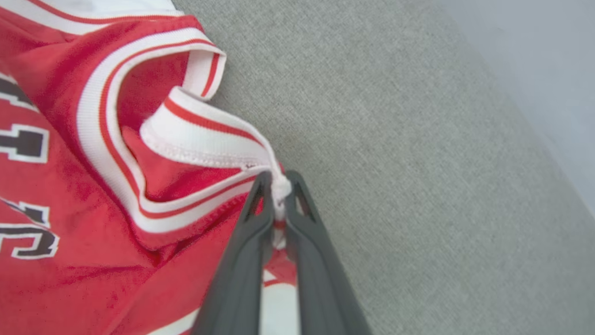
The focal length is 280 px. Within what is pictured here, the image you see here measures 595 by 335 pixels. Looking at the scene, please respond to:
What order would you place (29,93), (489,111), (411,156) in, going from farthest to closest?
(489,111)
(411,156)
(29,93)

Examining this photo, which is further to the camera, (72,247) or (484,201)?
(484,201)

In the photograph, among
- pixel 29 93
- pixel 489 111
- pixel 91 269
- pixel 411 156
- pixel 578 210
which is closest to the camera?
pixel 29 93

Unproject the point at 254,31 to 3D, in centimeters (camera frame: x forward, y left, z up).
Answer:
(18.0, 2.9, 8.9)

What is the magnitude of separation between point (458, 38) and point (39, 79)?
0.29 meters

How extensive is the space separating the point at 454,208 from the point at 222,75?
0.20 metres

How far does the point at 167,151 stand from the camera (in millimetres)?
123

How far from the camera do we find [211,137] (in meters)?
0.12

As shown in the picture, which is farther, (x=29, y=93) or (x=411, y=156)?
(x=411, y=156)

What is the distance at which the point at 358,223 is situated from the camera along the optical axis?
0.20 metres

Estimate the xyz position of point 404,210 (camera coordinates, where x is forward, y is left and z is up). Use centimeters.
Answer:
(20.8, -7.7, -3.1)

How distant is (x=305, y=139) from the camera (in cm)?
18.7

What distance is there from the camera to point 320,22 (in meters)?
0.20

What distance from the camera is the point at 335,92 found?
19.5 cm

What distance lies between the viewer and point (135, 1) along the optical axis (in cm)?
15.5

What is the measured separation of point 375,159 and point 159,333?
0.549 ft

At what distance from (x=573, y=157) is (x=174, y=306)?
0.53 metres

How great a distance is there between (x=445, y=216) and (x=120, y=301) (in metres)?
0.22

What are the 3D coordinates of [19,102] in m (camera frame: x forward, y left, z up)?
(0.094, 0.104, 0.024)

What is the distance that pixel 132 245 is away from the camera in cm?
12.5

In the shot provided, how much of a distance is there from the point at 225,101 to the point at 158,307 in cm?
12.0

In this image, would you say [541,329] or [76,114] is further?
[541,329]

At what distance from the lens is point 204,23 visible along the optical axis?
171mm
